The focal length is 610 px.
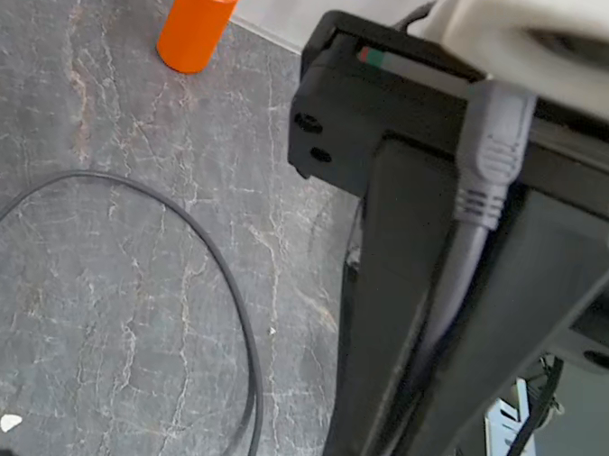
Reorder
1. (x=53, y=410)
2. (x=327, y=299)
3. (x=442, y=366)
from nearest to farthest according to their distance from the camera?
(x=442, y=366), (x=53, y=410), (x=327, y=299)

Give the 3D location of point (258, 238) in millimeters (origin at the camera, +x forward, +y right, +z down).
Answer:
(511, -41, 7)

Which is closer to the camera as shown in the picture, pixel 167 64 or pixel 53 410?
pixel 53 410

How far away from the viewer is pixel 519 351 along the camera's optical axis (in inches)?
5.39

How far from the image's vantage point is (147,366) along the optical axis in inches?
16.24

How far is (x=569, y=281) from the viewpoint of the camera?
5.42 inches

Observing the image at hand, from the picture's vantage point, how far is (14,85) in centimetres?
45.7

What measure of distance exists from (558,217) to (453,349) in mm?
33

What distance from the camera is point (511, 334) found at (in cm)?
13.7

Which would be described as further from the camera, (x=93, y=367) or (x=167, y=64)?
(x=167, y=64)

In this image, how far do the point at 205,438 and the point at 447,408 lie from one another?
306mm

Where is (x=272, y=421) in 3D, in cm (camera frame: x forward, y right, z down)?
(44.3, -2.7, 12.2)

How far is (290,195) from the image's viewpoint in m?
0.552

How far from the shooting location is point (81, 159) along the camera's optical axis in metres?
0.459

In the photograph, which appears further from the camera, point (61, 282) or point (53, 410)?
point (61, 282)

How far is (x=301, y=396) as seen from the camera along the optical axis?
1.525 feet

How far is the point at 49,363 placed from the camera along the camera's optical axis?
0.378 metres

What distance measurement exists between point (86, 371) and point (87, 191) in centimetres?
13.1

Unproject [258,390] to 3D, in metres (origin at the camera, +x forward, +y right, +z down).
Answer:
(0.446, -0.037, 0.105)

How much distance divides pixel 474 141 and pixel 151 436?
323 mm

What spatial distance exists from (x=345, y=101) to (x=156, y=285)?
0.326m

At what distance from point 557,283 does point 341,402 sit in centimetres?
4.8

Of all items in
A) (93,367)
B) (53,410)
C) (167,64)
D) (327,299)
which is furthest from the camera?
(167,64)
